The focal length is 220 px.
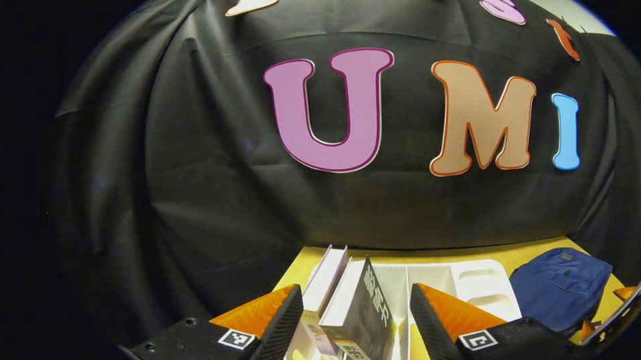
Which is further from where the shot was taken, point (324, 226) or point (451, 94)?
point (324, 226)

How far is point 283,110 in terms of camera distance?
0.507m

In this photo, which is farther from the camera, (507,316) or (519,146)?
(519,146)

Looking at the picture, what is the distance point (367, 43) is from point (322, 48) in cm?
10.6

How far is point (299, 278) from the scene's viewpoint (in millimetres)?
595

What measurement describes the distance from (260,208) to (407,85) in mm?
556

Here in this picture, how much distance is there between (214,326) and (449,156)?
54.0 cm

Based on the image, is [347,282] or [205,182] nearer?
[347,282]

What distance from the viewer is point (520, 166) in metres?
0.412

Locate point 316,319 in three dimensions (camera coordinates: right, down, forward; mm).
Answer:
(-12, 177, 196)

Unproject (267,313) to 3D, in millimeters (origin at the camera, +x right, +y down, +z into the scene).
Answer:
(-34, 83, 97)

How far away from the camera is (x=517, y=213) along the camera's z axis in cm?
46.5

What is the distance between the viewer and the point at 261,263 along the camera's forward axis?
0.647 m

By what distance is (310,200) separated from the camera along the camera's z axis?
59.8 cm

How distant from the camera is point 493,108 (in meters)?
0.372

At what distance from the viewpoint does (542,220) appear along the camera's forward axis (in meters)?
0.441

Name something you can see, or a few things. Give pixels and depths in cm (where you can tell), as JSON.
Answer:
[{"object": "blue schoolbag", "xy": [562, 286]}, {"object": "white bookshelf", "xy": [467, 280], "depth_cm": 26.8}, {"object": "black cloth wall", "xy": [359, 202], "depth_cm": 56.6}]

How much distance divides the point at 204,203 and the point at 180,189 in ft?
0.276
